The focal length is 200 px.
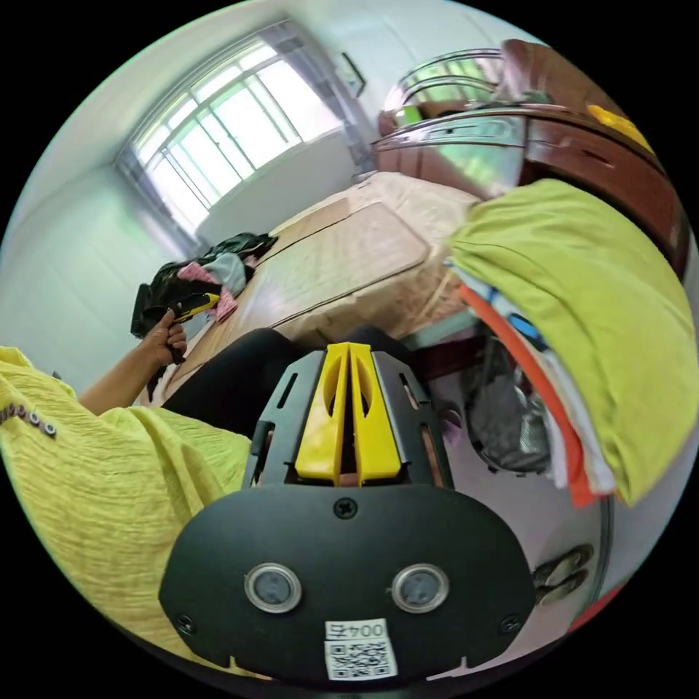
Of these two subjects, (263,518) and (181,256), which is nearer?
(263,518)

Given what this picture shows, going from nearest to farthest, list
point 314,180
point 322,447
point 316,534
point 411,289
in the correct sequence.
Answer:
point 316,534, point 322,447, point 411,289, point 314,180

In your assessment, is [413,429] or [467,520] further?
[413,429]

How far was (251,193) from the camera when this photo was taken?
200.0 centimetres

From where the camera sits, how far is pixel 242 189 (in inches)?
76.49

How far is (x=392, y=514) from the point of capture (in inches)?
1.70

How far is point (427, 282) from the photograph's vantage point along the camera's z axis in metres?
0.529

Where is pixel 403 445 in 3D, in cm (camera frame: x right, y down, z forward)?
(1.8, 3.1, 6.7)

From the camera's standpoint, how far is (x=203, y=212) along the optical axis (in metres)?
2.075

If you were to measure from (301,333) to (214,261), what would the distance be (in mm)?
942

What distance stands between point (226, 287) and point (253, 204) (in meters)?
2.072

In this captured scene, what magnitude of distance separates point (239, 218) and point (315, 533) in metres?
3.348

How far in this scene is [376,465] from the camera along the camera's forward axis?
0.062 m

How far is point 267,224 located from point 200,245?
113.6 centimetres

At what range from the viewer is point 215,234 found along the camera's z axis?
7.635ft

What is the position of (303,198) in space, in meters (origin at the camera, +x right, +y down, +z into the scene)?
(-0.638, -2.053, 2.145)

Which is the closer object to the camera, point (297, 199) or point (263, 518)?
point (263, 518)

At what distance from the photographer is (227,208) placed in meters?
2.090

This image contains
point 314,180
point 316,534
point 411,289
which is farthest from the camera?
point 314,180

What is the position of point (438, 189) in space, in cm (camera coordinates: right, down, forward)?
(38.0, -73.2, 67.0)

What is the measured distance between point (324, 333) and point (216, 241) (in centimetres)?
312.2

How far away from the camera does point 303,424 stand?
0.073m

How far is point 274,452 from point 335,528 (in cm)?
3.4
